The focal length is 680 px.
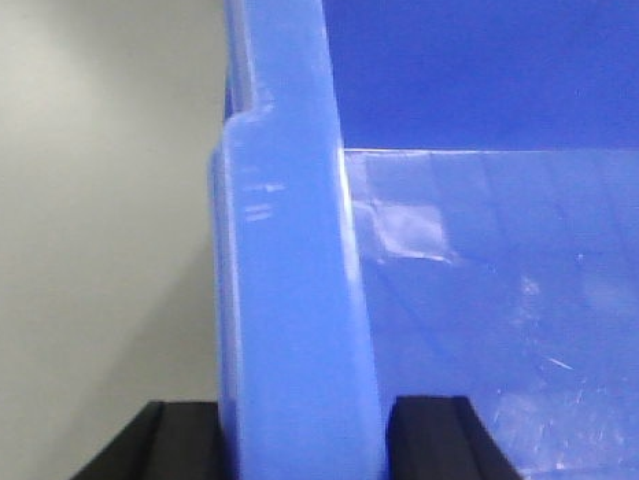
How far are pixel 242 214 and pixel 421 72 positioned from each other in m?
0.180

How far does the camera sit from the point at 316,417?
0.105 m

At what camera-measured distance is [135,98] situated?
1428 mm

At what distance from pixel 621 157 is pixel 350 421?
0.298m

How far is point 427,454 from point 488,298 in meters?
0.219

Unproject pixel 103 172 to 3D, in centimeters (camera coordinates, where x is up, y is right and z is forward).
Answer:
(13.6, -43.4, 135.4)

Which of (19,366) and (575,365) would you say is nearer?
(575,365)

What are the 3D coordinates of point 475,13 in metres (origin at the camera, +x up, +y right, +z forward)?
(0.082, 0.056, 0.248)

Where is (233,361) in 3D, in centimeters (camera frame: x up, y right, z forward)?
(-1.9, -1.4, 10.8)

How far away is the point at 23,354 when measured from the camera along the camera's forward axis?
1191 mm

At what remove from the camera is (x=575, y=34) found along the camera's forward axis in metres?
0.268

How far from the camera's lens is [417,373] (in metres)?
0.290

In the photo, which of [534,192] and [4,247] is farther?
[4,247]

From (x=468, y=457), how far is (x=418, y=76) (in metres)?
0.210

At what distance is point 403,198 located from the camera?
1.046ft

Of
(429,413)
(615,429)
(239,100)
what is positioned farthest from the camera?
(615,429)

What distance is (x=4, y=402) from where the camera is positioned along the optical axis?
115.4cm

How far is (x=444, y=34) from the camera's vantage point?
255 millimetres

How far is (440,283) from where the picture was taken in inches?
12.04

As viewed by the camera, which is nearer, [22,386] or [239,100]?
[239,100]

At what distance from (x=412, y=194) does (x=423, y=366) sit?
81 millimetres

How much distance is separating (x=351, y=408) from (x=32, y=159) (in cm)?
136.5

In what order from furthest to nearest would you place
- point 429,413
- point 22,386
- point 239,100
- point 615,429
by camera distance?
point 22,386, point 615,429, point 239,100, point 429,413
